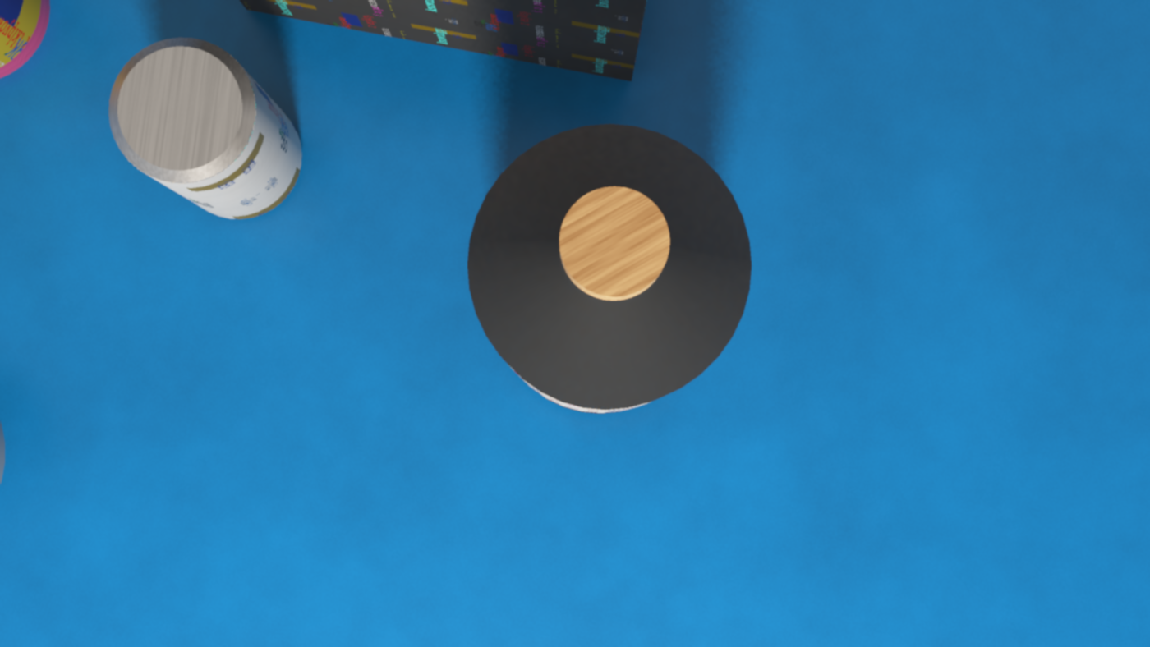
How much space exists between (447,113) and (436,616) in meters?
0.21

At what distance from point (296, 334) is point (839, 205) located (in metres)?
0.24

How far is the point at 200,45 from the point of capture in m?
0.73

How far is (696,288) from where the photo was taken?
1.959 ft

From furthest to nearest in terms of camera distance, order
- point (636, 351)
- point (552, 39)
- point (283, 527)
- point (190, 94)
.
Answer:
point (283, 527) > point (552, 39) > point (190, 94) > point (636, 351)

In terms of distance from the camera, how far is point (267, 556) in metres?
0.86

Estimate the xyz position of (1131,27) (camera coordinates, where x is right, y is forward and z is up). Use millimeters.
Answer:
(237, 869, 126)

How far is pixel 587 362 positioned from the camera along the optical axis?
0.60m

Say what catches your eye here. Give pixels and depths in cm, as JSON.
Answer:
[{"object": "bottle", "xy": [609, 267], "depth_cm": 55.1}]

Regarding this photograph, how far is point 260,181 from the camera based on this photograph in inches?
31.32

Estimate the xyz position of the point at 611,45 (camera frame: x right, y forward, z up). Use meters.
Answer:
(0.014, 0.795, 0.109)

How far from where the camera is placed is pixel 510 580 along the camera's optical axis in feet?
2.81

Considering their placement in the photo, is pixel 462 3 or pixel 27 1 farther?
pixel 27 1

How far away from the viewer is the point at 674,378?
62.1cm

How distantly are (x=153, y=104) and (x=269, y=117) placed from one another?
5.4cm

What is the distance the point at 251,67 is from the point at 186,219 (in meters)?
0.07

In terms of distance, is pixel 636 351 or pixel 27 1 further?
pixel 27 1

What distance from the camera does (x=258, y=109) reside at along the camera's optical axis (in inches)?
29.21
